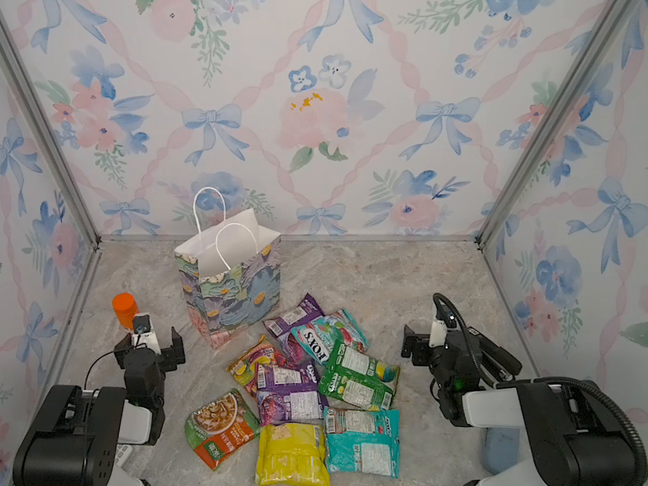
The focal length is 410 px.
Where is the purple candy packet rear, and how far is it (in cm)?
(308, 310), 103.1 cm
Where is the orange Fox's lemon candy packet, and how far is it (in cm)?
(244, 368), 92.9 cm
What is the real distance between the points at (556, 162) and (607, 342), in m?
0.435
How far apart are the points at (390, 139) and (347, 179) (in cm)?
15.0
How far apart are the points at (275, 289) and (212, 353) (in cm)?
21.8
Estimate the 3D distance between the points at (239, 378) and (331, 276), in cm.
40.6
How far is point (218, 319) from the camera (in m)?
0.908
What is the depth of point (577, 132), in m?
0.907
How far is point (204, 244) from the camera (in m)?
0.893
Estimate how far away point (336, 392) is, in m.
0.902
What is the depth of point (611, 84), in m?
0.821
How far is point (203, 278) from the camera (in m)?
0.794
